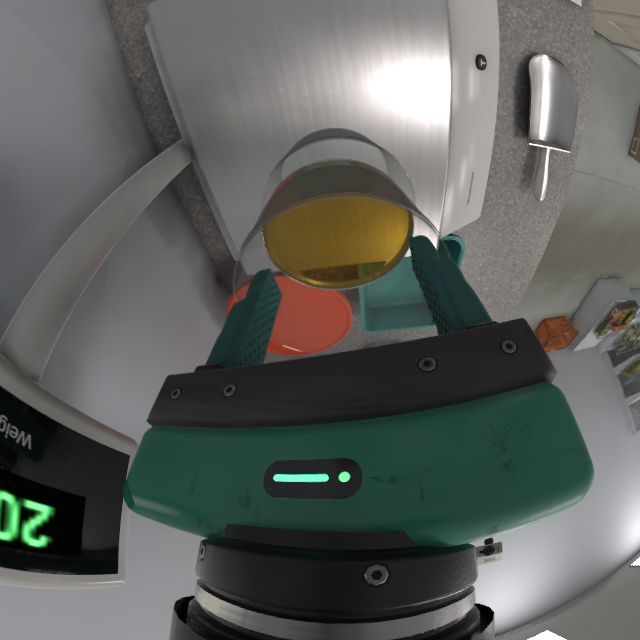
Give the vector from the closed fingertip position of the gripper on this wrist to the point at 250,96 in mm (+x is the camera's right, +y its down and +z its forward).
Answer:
(-67, -147, 11)

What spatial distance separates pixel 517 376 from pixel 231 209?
267 millimetres

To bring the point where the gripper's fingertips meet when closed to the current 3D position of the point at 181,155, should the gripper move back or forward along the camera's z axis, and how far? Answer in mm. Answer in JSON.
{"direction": "forward", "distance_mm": 48}

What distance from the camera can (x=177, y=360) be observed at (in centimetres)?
32.1

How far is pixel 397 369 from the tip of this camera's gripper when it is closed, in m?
0.099

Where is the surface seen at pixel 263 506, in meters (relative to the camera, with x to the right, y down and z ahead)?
(-0.011, 0.035, 0.042)

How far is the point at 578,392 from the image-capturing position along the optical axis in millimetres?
1746

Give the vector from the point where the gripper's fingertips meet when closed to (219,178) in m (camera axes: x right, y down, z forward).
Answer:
(-0.105, -0.102, 0.069)

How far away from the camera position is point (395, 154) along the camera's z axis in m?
0.203

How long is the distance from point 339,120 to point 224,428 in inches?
8.91

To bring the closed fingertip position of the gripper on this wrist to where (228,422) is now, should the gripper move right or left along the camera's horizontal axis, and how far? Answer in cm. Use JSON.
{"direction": "left", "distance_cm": 3.4}

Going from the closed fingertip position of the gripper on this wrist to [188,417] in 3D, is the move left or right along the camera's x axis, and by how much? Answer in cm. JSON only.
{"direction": "left", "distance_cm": 4.8}

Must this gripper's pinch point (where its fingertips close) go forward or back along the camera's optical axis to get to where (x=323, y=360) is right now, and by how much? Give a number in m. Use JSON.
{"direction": "back", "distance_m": 0.081}

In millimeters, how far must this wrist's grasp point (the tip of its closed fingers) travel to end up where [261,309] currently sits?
51

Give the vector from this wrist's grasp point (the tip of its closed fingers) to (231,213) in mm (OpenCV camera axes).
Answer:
(-101, -77, 101)

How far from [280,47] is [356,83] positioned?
0.066 metres

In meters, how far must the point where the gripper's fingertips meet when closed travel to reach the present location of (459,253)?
0.282

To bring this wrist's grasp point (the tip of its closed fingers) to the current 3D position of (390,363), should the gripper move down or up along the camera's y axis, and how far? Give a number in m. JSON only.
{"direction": "down", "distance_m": 0.039}

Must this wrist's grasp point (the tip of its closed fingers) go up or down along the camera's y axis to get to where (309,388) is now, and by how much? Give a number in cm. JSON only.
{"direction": "down", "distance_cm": 4.5}

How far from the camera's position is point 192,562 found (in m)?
0.234
